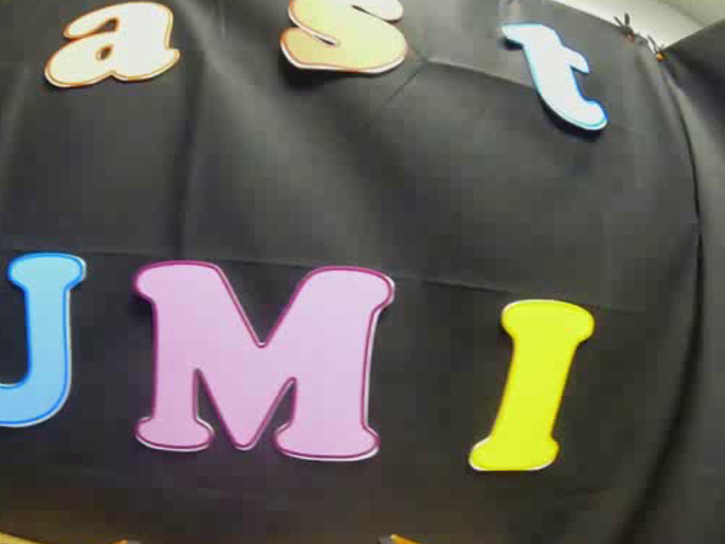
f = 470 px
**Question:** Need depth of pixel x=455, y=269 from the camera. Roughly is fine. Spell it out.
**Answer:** Sixty-six centimetres.

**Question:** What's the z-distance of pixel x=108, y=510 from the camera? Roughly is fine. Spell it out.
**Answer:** Fifty-eight centimetres.

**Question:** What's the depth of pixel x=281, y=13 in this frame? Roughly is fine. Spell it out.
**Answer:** Sixty-seven centimetres.

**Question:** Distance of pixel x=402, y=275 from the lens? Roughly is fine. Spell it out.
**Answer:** Sixty-five centimetres.

